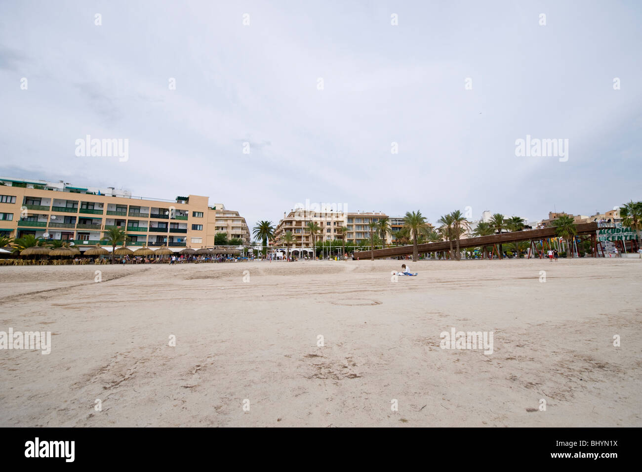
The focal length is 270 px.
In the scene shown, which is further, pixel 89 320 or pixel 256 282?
pixel 256 282

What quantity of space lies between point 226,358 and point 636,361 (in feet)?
24.7

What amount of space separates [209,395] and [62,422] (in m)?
1.56

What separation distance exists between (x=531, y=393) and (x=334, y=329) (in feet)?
14.3

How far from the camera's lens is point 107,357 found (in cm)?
533

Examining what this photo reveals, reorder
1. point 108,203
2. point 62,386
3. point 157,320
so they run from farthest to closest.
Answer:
point 108,203 > point 157,320 > point 62,386

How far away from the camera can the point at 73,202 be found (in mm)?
57812

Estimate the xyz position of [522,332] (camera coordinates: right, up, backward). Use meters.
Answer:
(5.02, -2.40, -6.71)

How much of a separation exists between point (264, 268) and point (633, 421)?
3366 centimetres

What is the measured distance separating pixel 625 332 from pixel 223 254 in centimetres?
6801

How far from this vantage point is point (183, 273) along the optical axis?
90.1 feet

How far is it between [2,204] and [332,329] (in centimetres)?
7637

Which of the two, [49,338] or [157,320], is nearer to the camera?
[49,338]

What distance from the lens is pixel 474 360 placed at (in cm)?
498

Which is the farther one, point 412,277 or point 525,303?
point 412,277

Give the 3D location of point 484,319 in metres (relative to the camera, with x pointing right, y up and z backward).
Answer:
(4.98, -2.54, -8.18)

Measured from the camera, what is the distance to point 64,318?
28.9ft

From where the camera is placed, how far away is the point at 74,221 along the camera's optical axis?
189 ft

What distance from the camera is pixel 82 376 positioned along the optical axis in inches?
175

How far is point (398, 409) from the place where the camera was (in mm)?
3344

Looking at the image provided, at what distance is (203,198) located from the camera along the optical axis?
70.4 metres
